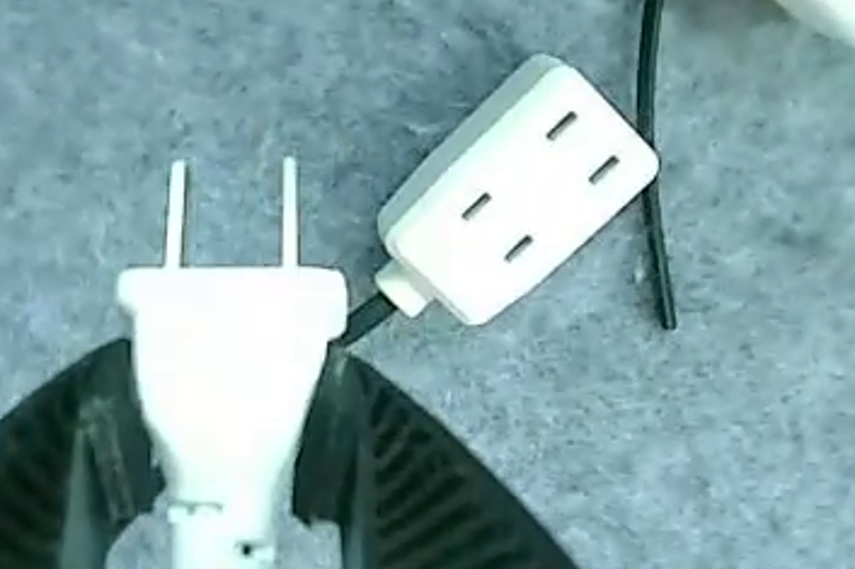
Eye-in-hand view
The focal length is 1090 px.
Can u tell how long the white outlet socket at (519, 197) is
~2.2 in.
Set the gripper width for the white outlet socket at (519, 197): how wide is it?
~1.2 in.
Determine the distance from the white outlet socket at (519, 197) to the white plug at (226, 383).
~3.7 in.
